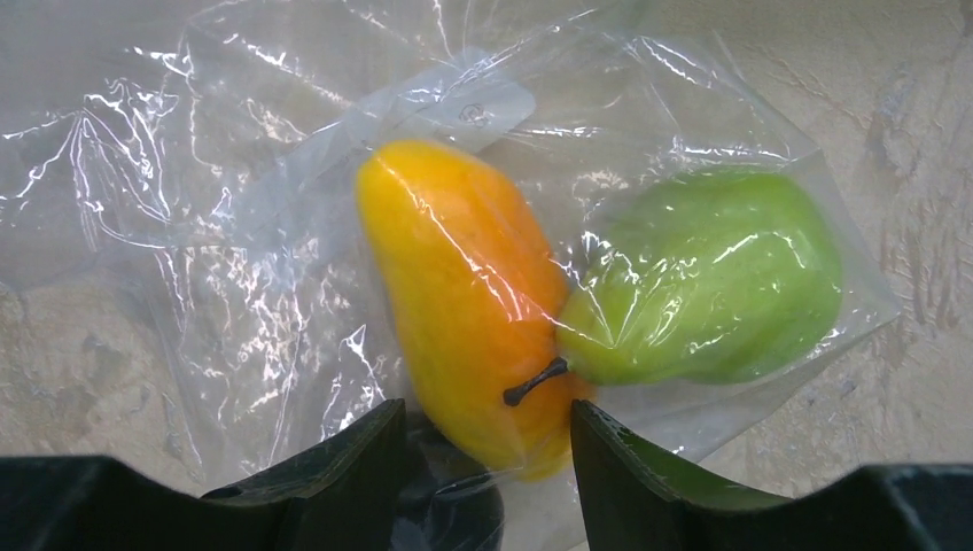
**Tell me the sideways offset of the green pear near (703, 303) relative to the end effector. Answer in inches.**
right: 2.2 in

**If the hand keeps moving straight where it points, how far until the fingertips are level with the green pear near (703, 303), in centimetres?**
0.7 cm

